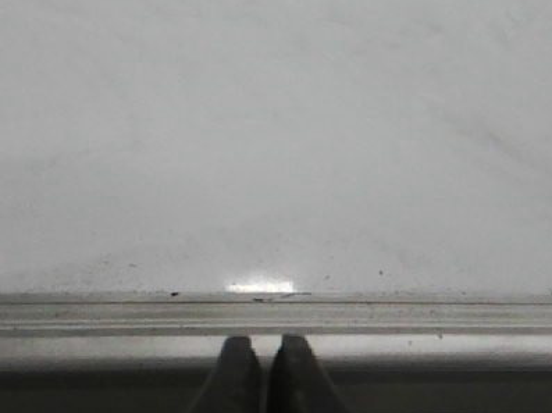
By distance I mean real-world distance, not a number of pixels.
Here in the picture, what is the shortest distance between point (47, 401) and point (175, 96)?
9.0 cm

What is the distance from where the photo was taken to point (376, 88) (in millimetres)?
201

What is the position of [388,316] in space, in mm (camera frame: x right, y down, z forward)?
(32, 31, 197)

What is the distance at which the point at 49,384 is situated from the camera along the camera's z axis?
0.183 m

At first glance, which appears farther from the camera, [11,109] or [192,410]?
[11,109]

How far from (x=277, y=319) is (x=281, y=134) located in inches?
2.07

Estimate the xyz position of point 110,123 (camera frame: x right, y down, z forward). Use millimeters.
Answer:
(-47, -23, 192)

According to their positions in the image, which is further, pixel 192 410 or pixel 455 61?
pixel 455 61

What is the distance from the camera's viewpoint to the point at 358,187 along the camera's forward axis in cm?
20.0

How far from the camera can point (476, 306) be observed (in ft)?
0.662

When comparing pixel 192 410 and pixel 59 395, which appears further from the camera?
pixel 59 395

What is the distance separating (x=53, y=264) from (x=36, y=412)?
4.0 cm

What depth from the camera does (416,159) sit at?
20.2 centimetres

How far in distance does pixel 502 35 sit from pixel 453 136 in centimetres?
3.4

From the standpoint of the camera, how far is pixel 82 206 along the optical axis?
190 millimetres

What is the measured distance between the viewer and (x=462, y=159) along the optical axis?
203 mm

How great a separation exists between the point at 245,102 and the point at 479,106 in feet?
0.228

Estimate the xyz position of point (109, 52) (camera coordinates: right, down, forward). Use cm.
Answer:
(-4.7, -4.4, 19.2)

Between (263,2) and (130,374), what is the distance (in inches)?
4.36

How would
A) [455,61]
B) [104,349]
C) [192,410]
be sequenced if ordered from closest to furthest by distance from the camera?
[192,410] < [104,349] < [455,61]

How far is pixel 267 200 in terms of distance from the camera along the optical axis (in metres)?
0.196

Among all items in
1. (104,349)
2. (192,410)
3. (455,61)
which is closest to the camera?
(192,410)

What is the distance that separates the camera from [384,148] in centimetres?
20.1
